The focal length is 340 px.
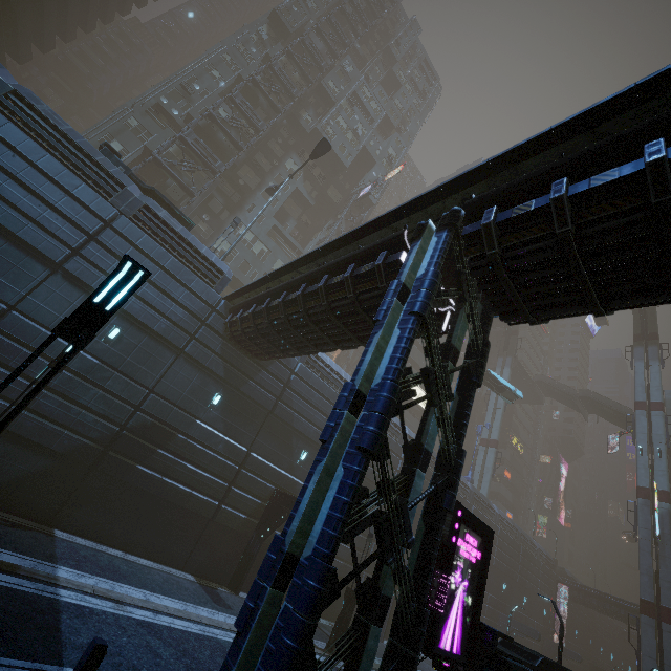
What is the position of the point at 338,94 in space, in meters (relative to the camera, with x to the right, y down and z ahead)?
(0.34, -31.40, 43.78)

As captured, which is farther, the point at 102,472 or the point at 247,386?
the point at 247,386

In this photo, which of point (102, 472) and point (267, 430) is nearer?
point (102, 472)

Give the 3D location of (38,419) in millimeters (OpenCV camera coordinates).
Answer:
(-11448, 3251, 12922)

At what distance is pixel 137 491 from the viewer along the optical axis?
14914 millimetres

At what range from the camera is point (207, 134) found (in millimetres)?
32938

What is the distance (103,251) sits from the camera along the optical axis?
1498 centimetres

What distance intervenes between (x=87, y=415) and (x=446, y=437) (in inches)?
565

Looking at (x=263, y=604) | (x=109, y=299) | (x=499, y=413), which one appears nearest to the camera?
(x=109, y=299)

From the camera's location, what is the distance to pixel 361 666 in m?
5.95

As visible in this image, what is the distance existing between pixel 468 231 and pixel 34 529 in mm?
17102

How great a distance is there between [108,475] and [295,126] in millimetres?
42238

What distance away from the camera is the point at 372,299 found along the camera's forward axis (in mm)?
10219

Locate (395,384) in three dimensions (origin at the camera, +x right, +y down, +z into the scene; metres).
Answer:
(1.10, 0.89, 6.14)

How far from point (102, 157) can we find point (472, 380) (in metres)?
19.1

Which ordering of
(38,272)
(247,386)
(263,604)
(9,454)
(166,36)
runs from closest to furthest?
(263,604) → (9,454) → (38,272) → (247,386) → (166,36)

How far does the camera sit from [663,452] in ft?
103

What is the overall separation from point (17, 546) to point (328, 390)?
50.9 ft

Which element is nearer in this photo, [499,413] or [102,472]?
[102,472]

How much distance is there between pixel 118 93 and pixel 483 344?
78.8 metres

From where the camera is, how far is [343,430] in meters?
6.34

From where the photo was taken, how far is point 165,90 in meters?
32.1

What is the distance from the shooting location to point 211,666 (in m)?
9.06
